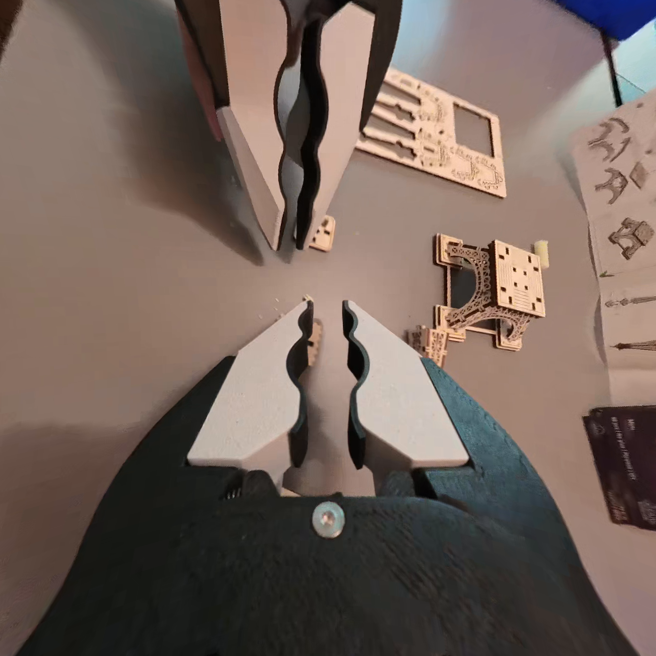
nearest pick (the point at (520, 365), the point at (555, 120)): The point at (520, 365).
camera depth of the point at (501, 232): 24.9 cm.
distance camera to the point at (447, 96): 25.3 cm.
